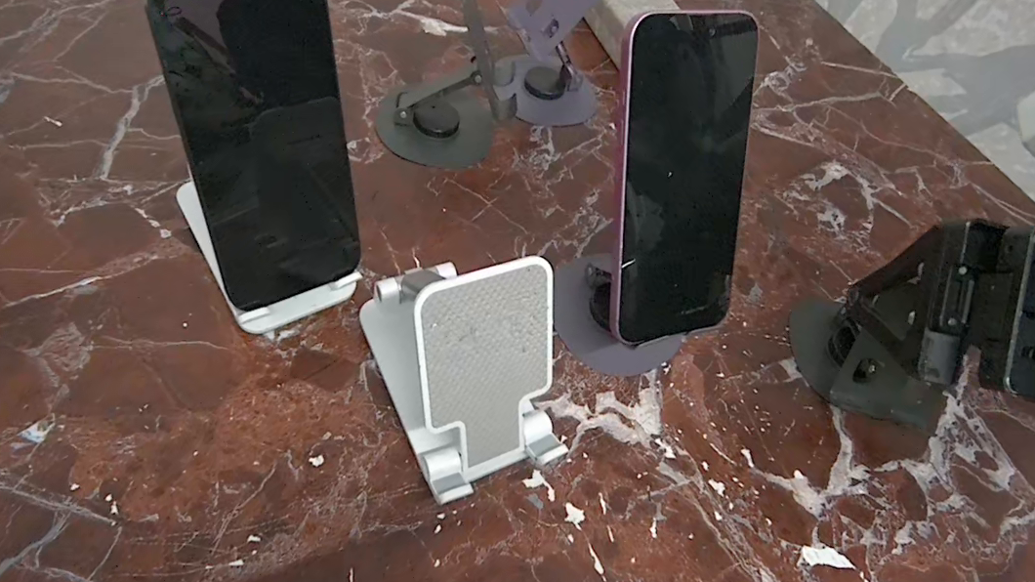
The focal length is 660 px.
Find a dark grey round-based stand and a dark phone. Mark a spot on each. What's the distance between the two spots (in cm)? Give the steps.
Dark grey round-based stand: pixel (585, 333), depth ≈ 38.7 cm
Dark phone: pixel (240, 20), depth ≈ 26.6 cm
Gap across the image ≈ 19.7 cm
Depth gap = 38.7 − 26.6 = 12.1 cm
Distance = √(gap across the image² + depth gap²) = √(19.7² + 12.1²) = 23.1 cm
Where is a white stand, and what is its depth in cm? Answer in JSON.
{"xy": [455, 329], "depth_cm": 27.4}
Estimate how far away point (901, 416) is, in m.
0.395
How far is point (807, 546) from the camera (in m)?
0.338
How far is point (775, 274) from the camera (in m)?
0.450
